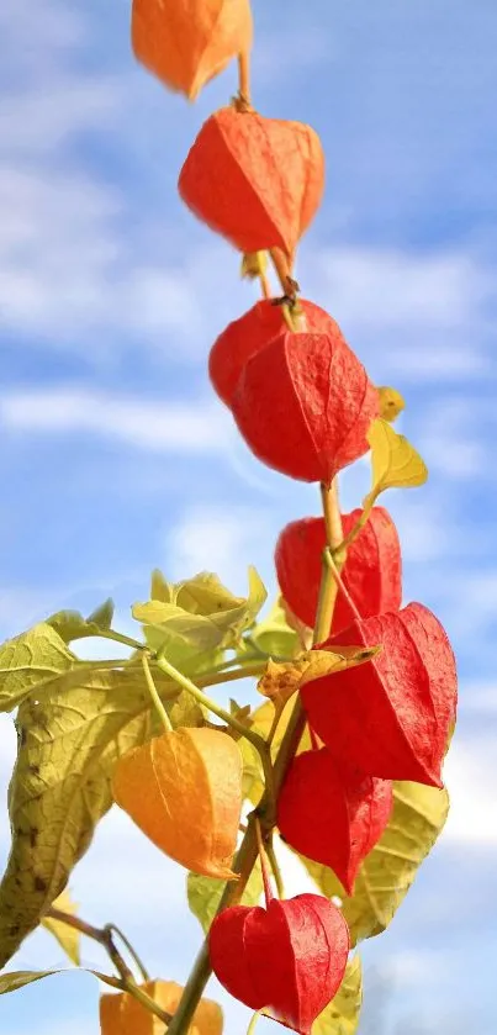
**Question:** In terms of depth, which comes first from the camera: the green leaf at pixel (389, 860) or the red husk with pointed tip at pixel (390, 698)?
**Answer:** the red husk with pointed tip

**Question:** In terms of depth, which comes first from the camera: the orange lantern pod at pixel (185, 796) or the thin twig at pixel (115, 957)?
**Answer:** the orange lantern pod

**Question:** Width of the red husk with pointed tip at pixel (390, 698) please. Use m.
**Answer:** 0.053 metres

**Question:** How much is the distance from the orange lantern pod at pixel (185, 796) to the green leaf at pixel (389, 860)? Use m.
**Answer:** 0.136 metres

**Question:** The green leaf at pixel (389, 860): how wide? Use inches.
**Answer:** 2.2 inches

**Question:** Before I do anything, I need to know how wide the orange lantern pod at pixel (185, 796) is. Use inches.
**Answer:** 1.8 inches

